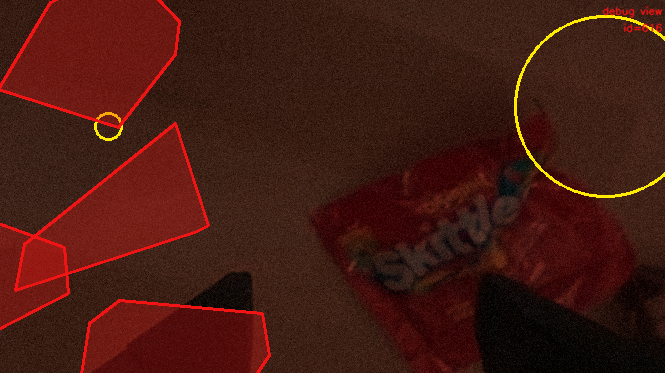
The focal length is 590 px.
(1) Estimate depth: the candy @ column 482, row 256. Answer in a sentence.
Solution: The camera sees the candy @ column 482, row 256 at a depth of 173 mm.
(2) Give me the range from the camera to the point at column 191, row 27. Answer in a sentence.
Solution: As far as I can tell, the point at column 191, row 27 is 155 mm from the camera.
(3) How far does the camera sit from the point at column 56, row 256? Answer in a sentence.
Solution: The point at column 56, row 256 is at a depth of 164 mm.
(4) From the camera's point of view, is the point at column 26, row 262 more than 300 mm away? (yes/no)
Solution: no
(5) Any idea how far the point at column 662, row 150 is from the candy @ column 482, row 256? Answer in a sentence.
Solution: As the crow flies, the point at column 662, row 150 to the candy @ column 482, row 256 is 72 mm.
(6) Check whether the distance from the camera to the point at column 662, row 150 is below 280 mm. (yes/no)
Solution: yes
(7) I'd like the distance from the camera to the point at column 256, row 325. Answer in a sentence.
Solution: The point at column 256, row 325 sits 180 mm from the camera.
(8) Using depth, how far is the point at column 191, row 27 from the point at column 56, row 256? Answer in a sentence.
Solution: The point at column 191, row 27 and the point at column 56, row 256 are 74 mm apart.
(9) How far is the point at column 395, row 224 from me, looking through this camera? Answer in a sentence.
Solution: The point at column 395, row 224 sits 171 mm from the camera.
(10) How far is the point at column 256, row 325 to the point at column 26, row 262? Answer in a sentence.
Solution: The distance of the point at column 256, row 325 from the point at column 26, row 262 is about 69 mm.
